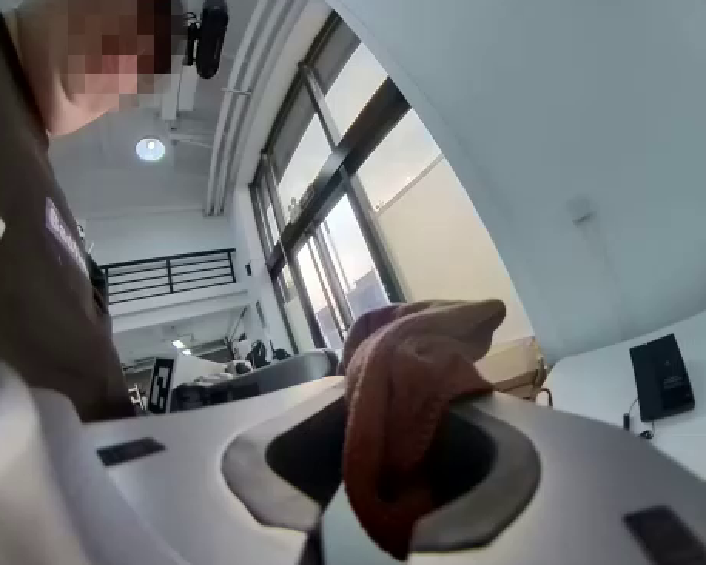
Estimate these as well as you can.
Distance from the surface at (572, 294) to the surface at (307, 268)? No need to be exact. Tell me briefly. Approximately 2.7m.
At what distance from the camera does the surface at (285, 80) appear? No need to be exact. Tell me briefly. The camera is 2.7m from the surface at (285, 80).
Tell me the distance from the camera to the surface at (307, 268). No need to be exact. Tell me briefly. 2.9m.
